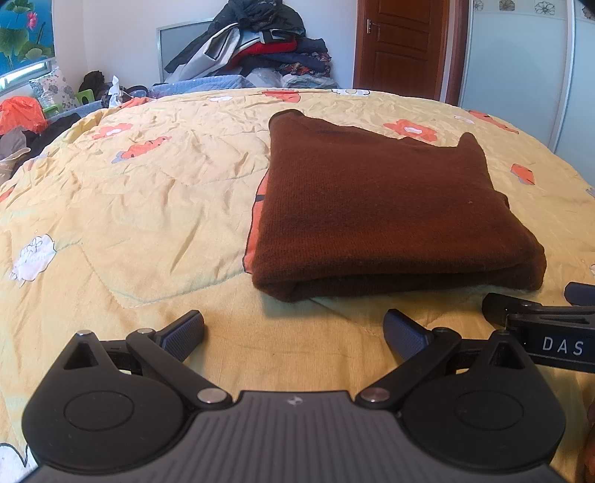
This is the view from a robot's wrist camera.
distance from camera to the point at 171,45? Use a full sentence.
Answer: From the lens, the point at 171,45 is about 72.3 inches away.
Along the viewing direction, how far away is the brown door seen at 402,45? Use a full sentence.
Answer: From the lens, the brown door seen at 402,45 is about 74.1 inches away.
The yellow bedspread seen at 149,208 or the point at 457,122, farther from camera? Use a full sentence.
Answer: When the yellow bedspread seen at 149,208 and the point at 457,122 are compared by camera distance, the farther is the point at 457,122.
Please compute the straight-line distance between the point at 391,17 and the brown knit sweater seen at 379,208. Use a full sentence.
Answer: Between the point at 391,17 and the brown knit sweater seen at 379,208, the distance is 104.3 inches.
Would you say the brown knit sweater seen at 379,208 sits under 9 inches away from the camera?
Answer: yes
